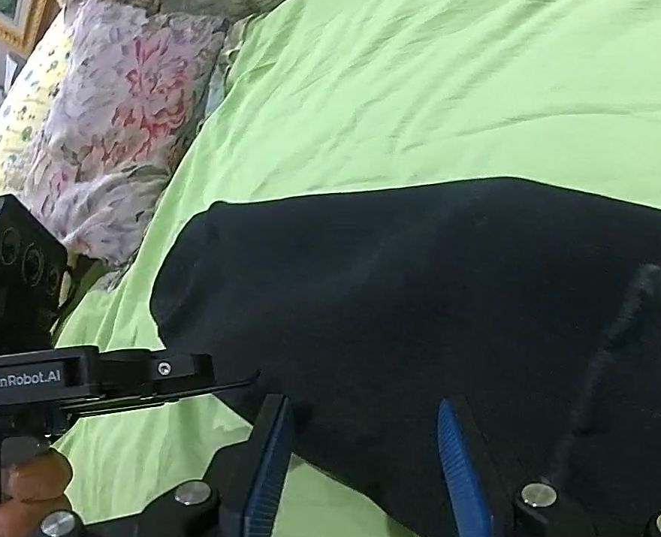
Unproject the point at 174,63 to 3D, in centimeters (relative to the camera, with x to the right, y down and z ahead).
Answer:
(-19.2, -24.9, 50.3)

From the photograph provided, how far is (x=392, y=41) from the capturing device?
30.8 cm

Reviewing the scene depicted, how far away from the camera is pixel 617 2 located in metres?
0.186

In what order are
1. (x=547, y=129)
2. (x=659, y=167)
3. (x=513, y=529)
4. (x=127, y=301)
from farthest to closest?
1. (x=127, y=301)
2. (x=547, y=129)
3. (x=659, y=167)
4. (x=513, y=529)

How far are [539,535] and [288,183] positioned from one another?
30.7 cm

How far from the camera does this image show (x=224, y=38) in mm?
526

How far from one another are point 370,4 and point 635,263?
317 millimetres

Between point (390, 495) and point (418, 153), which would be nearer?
point (390, 495)

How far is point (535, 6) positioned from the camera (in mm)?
223

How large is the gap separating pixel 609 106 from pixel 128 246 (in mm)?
511

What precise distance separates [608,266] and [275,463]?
0.117 meters

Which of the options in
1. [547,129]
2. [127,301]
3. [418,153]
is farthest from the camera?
[127,301]

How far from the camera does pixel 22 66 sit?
1.091 metres

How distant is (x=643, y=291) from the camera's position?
120mm

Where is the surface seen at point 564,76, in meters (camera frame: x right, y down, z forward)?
(0.121, -0.103, 0.207)

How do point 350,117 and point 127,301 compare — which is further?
point 127,301

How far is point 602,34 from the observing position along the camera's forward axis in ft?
0.630

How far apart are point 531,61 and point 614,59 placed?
0.162ft

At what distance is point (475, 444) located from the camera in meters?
0.090

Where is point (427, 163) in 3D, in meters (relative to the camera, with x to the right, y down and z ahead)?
(0.053, -0.059, 0.252)

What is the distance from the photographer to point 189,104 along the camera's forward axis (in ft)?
1.701

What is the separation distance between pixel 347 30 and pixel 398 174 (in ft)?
0.578
